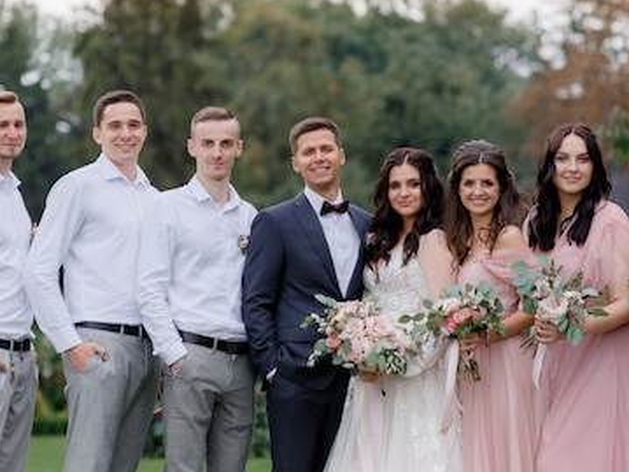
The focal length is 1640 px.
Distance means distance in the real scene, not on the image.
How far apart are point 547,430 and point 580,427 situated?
0.58 ft

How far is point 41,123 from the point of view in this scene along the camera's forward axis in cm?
6580

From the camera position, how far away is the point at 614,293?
27.4ft

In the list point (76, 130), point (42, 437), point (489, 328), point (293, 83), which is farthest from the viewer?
point (76, 130)

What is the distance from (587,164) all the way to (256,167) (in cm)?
4296

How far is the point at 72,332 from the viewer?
26.8ft

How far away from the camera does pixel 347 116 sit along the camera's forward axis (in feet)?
184

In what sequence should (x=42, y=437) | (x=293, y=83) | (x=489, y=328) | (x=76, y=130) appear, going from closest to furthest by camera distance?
(x=489, y=328) < (x=42, y=437) < (x=293, y=83) < (x=76, y=130)

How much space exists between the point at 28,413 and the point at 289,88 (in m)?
47.9

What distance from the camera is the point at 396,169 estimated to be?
8.55 metres

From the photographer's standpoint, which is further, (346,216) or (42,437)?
(42,437)

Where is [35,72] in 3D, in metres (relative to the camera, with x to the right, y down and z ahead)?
(-11.95, -6.98, 70.75)

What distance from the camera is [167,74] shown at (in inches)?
1882

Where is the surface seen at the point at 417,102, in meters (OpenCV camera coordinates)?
(3.71, -4.77, 58.93)

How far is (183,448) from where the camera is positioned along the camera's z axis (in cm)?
847

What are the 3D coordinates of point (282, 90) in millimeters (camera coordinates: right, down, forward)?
(-1071, -4945, 55976)

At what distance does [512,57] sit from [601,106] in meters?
23.4

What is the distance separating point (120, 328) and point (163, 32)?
40025 millimetres

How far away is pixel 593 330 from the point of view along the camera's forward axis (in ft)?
27.2

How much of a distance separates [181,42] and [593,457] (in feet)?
133

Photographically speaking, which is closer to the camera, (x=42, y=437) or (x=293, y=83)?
(x=42, y=437)

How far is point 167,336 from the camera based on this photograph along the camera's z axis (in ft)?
27.0

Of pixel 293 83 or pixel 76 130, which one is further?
pixel 76 130
